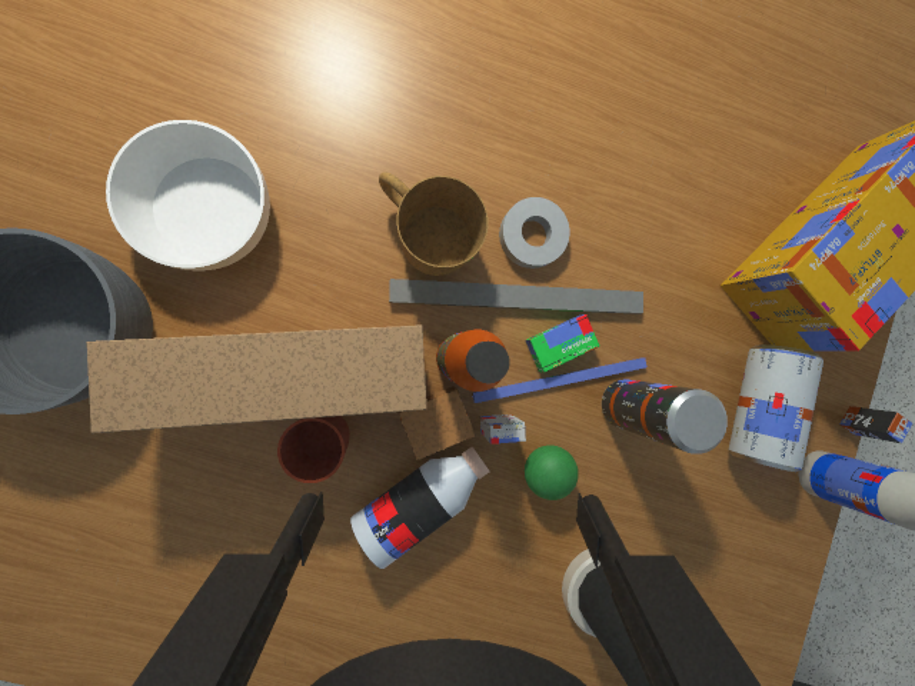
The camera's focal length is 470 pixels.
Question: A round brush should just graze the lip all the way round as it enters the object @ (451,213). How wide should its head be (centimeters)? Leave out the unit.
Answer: 8

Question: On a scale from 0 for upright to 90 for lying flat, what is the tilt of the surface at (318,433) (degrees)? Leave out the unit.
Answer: 90

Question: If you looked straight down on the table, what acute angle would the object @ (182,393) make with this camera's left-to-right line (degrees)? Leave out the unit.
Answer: 3

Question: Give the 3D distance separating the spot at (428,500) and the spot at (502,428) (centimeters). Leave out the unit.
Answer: 10

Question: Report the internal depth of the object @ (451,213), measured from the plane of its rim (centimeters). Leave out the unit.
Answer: 7

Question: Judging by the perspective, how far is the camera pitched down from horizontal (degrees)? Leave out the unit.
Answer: 83

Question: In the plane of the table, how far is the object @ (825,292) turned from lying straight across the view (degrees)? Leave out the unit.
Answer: 43

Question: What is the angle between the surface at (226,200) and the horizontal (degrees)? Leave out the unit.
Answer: 0

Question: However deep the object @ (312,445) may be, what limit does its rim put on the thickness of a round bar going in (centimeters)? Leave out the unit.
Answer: 5

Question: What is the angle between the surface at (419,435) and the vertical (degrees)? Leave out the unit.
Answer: 90

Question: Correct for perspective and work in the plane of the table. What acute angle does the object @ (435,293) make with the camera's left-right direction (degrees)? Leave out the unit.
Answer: 2

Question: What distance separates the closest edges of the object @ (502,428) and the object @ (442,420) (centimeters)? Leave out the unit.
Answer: 1

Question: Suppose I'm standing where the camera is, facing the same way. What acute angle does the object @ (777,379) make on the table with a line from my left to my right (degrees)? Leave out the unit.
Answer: 77

